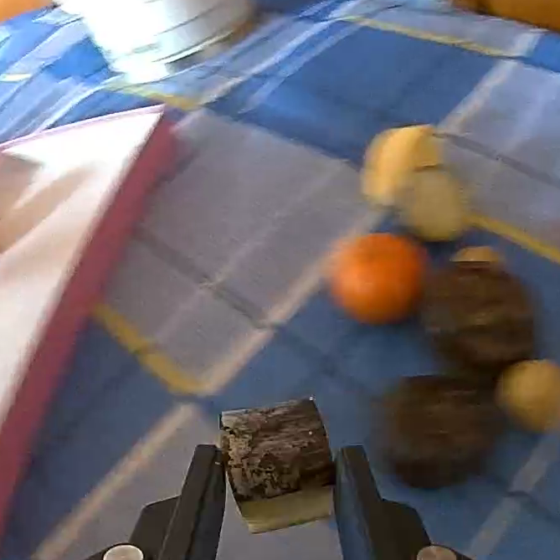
(1) I need the 3D location of the loose fruits in the camera's coordinate frame (x right, y down, z forward). What is it in centimetres?
Solution: [4.1, -1.8, 20.2]
